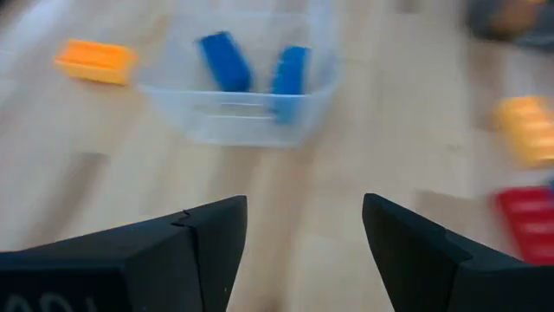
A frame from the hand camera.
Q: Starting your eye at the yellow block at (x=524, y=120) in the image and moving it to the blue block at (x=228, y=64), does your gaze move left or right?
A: left
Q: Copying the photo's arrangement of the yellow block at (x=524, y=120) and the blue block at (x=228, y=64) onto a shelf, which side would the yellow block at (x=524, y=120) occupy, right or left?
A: right
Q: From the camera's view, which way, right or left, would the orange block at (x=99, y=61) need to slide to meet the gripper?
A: right
